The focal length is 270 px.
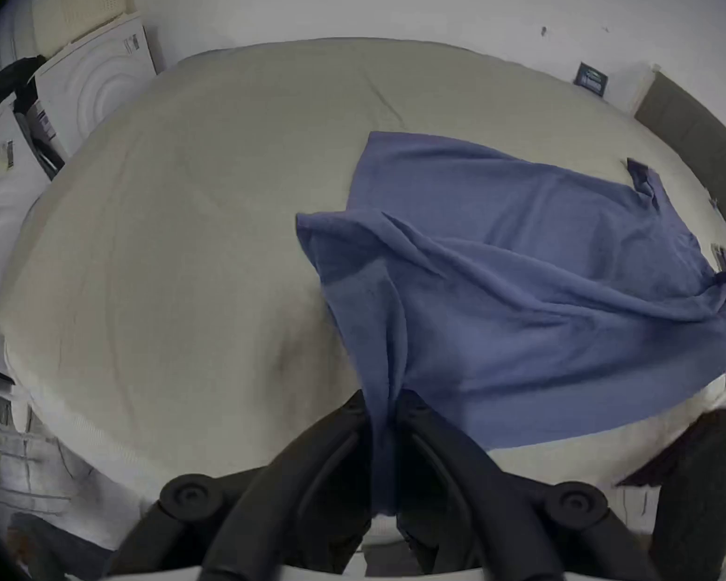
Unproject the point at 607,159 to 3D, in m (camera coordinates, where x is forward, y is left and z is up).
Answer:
(0.308, -0.451, 0.245)

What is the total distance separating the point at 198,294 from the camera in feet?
0.62

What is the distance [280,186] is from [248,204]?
3.6 cm

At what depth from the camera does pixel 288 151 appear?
0.27 metres

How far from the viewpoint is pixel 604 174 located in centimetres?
28.0

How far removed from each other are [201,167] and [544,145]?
0.48 m

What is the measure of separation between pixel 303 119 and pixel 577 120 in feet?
1.94

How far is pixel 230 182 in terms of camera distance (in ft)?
0.80

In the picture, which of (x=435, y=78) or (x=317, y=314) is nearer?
(x=317, y=314)

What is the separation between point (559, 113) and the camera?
0.38m

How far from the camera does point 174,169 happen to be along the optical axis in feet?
0.86

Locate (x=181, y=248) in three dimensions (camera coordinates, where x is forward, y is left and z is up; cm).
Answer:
(21.0, 17.1, 3.7)

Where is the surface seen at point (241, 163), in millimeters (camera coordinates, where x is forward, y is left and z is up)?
(258, 140, 141)

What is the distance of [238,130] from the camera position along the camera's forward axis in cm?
29.3

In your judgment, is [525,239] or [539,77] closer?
[525,239]

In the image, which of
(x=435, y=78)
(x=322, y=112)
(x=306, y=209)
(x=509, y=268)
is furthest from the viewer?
(x=435, y=78)

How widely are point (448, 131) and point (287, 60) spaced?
1.609 ft

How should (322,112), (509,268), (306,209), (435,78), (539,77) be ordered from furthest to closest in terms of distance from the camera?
(539,77) > (435,78) > (322,112) > (306,209) > (509,268)

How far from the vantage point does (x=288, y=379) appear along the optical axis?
16.5cm

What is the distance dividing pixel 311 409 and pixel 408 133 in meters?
0.29

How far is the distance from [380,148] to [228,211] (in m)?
0.17

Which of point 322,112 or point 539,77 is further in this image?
point 539,77

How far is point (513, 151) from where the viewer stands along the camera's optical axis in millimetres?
277
